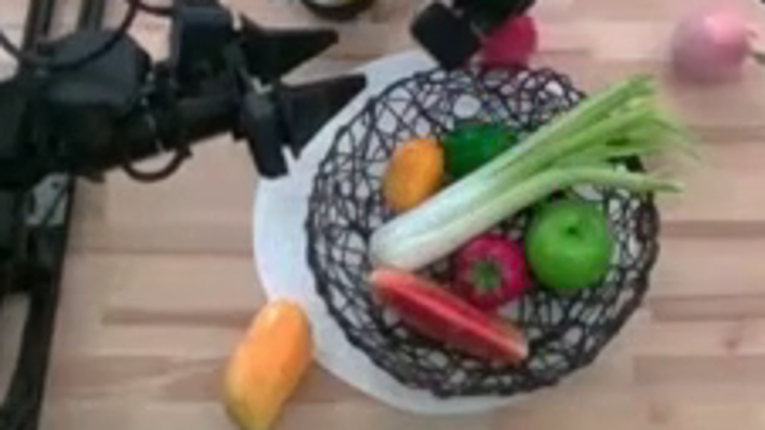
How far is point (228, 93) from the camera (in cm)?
79.1
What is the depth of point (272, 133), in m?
0.740
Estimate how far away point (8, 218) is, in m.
0.921
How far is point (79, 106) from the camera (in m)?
0.696
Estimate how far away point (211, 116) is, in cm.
79.0
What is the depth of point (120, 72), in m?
0.708
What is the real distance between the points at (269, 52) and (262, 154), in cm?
14.0
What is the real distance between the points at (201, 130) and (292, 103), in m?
0.075
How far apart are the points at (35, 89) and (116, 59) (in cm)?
5.7
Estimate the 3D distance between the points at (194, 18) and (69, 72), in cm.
9.4
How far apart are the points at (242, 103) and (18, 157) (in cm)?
16.3
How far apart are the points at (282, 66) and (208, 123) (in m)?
0.099
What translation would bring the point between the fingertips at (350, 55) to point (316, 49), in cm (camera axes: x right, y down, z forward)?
-3.1, -0.6, 2.9
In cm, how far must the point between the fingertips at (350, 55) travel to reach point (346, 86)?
4.7
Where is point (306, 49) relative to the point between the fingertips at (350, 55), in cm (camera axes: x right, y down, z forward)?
-3.8, -0.6, 2.7
